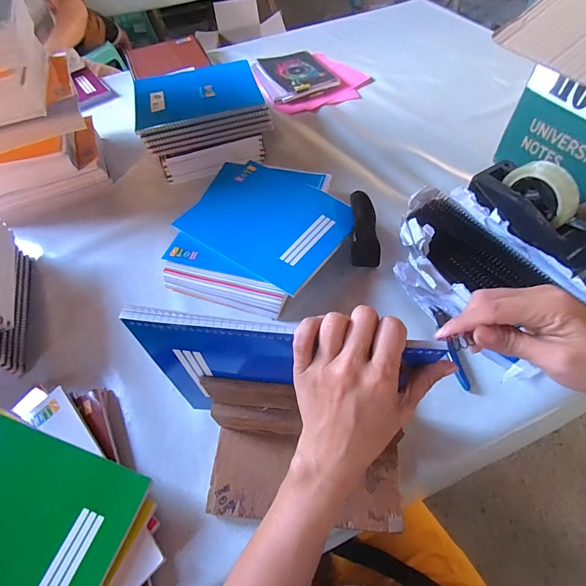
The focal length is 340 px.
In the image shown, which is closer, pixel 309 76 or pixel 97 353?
pixel 97 353

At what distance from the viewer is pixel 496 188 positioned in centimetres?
50.4

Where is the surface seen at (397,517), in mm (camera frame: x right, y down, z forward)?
(107, 229, 347)

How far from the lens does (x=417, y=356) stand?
244 millimetres

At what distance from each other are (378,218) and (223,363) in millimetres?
390

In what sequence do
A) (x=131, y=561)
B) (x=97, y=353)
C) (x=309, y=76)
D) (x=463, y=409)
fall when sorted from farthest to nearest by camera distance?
1. (x=309, y=76)
2. (x=97, y=353)
3. (x=463, y=409)
4. (x=131, y=561)

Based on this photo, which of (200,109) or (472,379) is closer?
(472,379)

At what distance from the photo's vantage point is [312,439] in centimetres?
24.6

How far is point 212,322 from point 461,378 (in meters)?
0.33

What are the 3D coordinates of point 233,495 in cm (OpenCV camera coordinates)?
(-6.5, 22.1, 37.0)

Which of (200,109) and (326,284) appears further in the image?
(200,109)

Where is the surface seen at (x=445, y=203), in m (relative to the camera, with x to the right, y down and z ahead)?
(0.252, -0.149, 0.562)

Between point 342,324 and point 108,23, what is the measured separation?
2.19 metres

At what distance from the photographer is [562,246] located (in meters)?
0.46

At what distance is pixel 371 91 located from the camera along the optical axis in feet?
2.75

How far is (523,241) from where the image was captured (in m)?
0.48

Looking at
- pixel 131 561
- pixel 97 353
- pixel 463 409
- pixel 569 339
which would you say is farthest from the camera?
pixel 97 353

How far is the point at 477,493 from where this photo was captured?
1.02 m

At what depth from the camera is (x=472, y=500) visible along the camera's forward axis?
1.01m

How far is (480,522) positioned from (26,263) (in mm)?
1304

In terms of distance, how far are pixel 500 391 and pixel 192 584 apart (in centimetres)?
40.3

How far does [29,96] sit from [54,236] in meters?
0.24

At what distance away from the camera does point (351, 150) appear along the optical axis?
2.325ft
